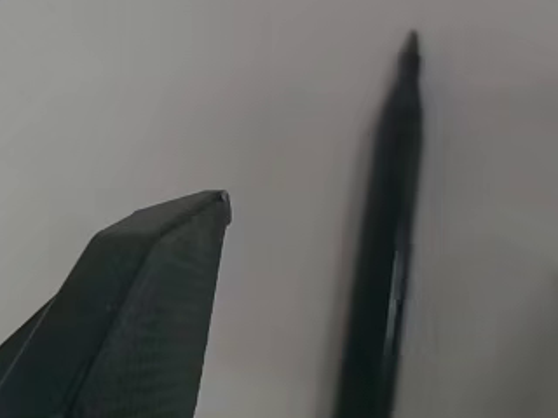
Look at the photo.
From where the camera stands, is the surface at column 105, row 352 or the surface at column 449, row 387 closer?
Answer: The surface at column 105, row 352
Estimate the camera's range to the surface at column 138, row 239. [centimetres]
Answer: About 7.8 cm
What distance separates the surface at column 438, row 380 from the camera, in centimetres?
Answer: About 10.8 cm
The surface at column 115, row 260 is less than 10 cm from camera, true?
Answer: Yes
Estimate the distance from the camera to the surface at column 403, row 145. [centimetres]
Answer: About 12.5 cm
need distance the surface at column 138, row 239 to the surface at column 403, row 145
[centimetres]
Answer: About 6.3 cm
Give the depth of the surface at column 520, row 323 relative to the camera. [centimetres]
Answer: About 10.8 cm
